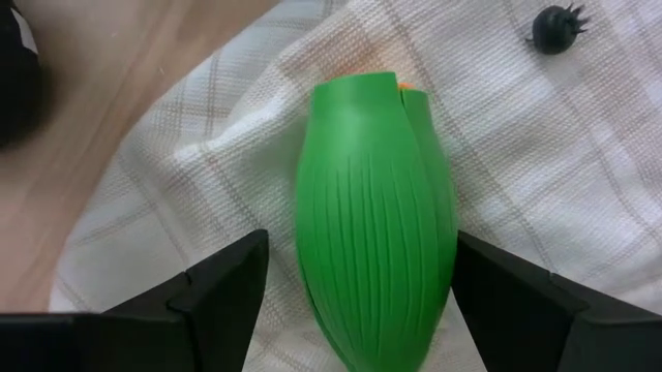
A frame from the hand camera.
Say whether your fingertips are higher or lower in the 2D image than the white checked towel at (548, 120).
The fingertips are lower in the 2D image.
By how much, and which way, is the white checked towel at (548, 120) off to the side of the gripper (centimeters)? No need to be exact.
It's 7 centimeters right.
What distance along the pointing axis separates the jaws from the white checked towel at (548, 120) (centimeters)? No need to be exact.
2 centimeters.
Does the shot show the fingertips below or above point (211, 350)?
The fingertips appear above point (211, 350) in the shot.
